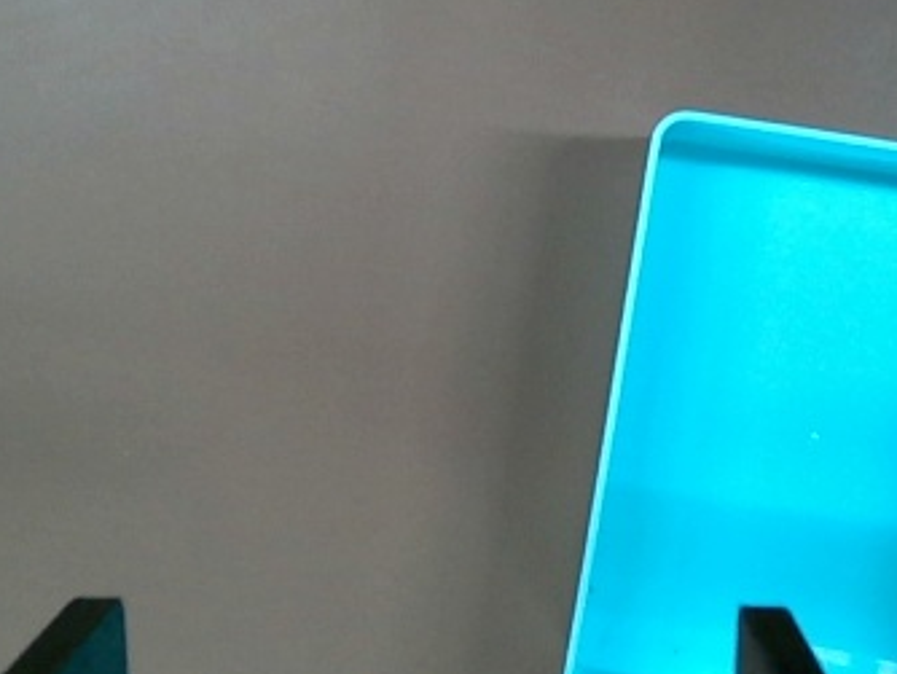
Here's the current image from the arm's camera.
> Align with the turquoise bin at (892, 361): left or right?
right
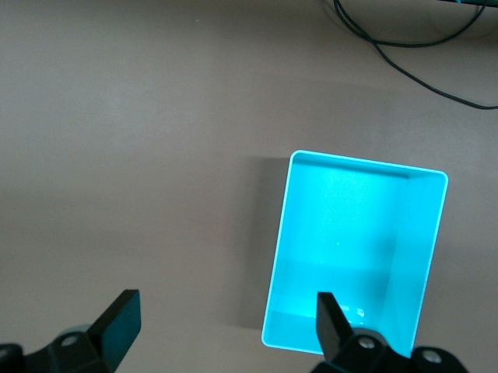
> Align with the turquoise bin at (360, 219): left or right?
right
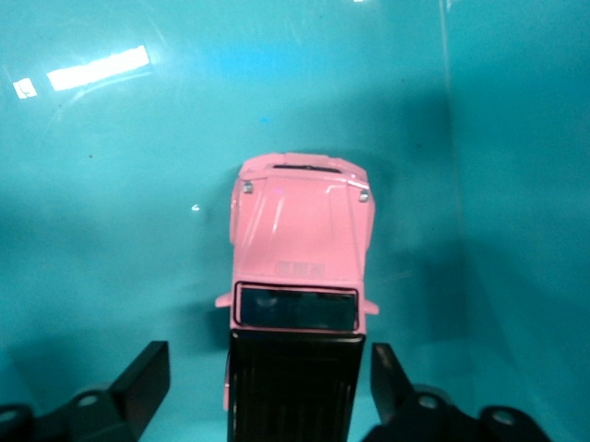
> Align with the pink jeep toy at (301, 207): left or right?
right
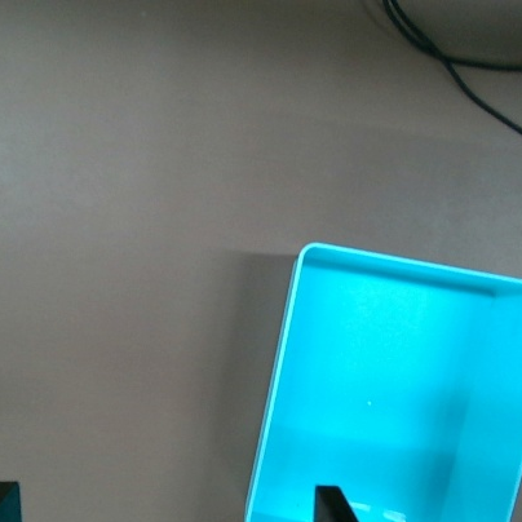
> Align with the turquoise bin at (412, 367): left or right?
right
